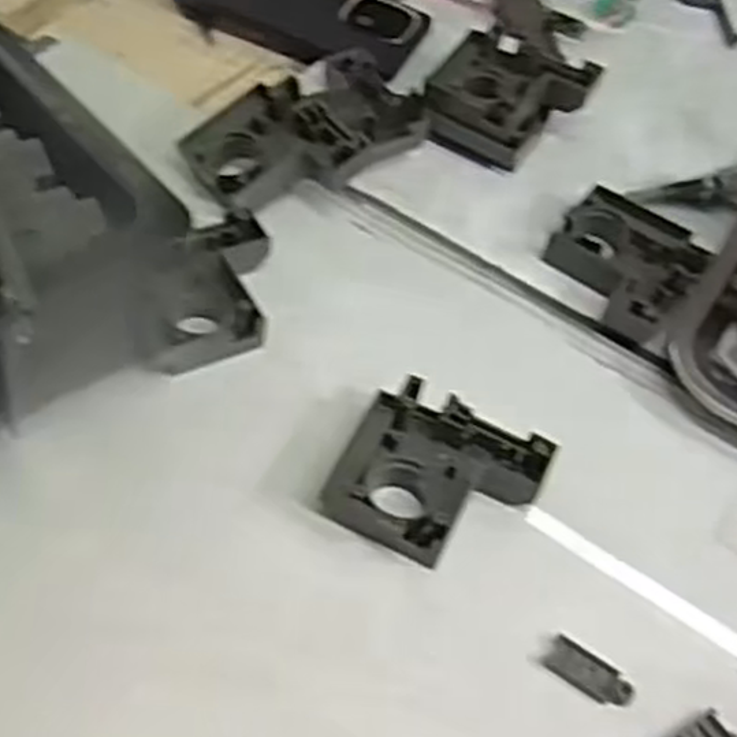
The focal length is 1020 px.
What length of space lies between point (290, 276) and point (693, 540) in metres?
0.231

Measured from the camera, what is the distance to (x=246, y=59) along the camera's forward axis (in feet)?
2.143

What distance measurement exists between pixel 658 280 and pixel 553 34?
0.775 feet

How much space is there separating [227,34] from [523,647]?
1.449ft

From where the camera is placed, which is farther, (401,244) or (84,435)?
(401,244)

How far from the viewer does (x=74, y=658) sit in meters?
0.379

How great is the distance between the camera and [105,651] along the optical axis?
15.06 inches

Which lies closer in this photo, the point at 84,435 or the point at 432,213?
the point at 84,435

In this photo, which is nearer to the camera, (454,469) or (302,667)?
(302,667)

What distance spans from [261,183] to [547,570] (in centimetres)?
24.7

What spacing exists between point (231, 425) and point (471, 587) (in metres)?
0.127

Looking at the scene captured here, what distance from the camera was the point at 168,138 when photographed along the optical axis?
58.3 cm

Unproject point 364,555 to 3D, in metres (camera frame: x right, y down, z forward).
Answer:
(-0.002, 0.079, 0.430)

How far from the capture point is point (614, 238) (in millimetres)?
565

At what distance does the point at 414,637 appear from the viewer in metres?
0.411

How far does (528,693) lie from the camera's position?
1.326ft

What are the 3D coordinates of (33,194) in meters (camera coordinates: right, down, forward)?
(-0.138, -0.071, 0.414)

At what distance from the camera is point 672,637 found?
1.391 feet

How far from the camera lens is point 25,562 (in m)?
0.395

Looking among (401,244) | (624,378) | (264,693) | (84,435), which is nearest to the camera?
(264,693)

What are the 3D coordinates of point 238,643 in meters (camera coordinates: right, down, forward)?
(-0.051, 0.108, 0.396)

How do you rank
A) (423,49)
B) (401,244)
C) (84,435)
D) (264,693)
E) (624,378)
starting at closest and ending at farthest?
(264,693)
(84,435)
(624,378)
(401,244)
(423,49)

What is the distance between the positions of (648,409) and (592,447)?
0.043 meters
